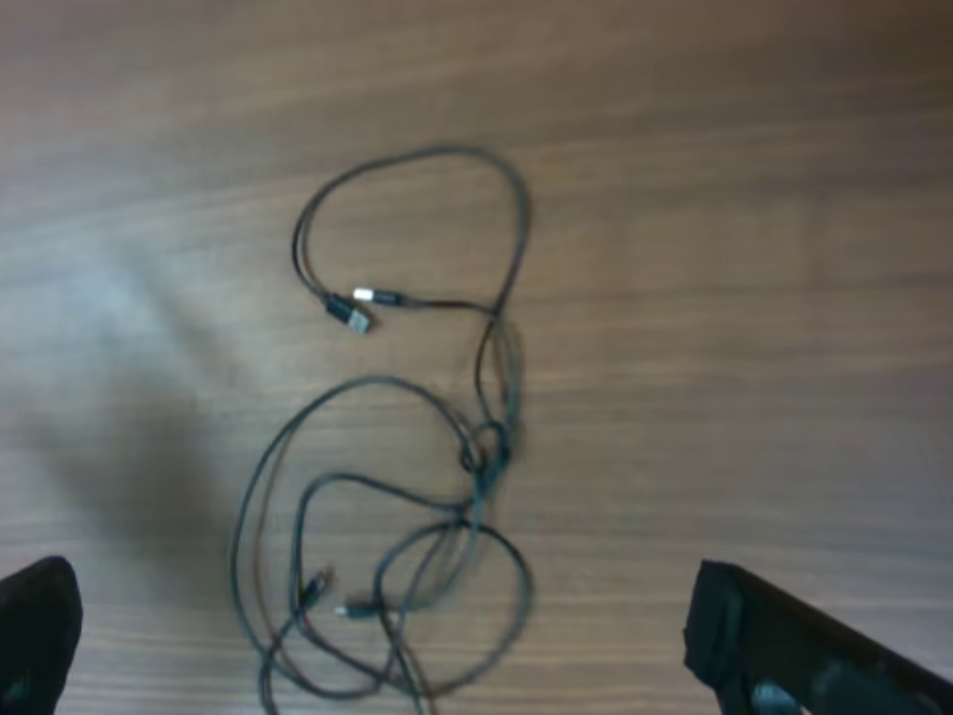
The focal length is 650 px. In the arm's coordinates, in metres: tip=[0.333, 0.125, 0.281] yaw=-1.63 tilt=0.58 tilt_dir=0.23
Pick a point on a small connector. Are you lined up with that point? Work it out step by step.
Small connector: at (340, 306)
Going straight down, the gripper lands at: (487, 478)
Error right in the image: about -0.090 m
Error up in the image: about 0.105 m
Image right, in the arm's axes = (cos(yaw), sin(yaw)) = (cos(-1.63), sin(-1.63)) = (-0.059, -0.998)
Image up, in the arm's axes = (-sin(yaw), cos(yaw)) = (0.998, -0.059)
Move = error right * image right + error up * image up = -0.090 * (-0.059, -0.998) + 0.105 * (0.998, -0.059) = (0.110, 0.084) m
New position = tip + move = (0.333, 0.125) + (0.110, 0.084) = (0.443, 0.209) m
Length of the move = sqrt(0.110^2 + 0.084^2) = 0.138 m
Lined up (within 0.02 m)? 0.138 >= 0.02, so no
